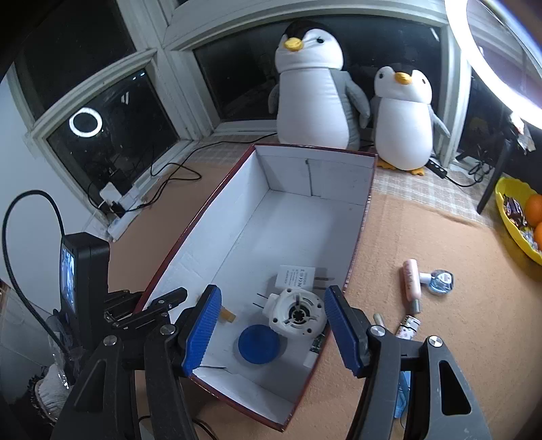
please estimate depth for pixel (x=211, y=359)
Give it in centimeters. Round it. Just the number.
23
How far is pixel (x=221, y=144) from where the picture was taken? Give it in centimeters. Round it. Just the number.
58
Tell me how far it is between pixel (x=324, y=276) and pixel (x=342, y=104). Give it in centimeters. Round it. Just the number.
31
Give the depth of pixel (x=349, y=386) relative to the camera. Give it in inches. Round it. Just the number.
7
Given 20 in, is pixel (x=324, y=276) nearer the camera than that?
Yes
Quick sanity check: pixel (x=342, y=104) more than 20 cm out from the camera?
Yes
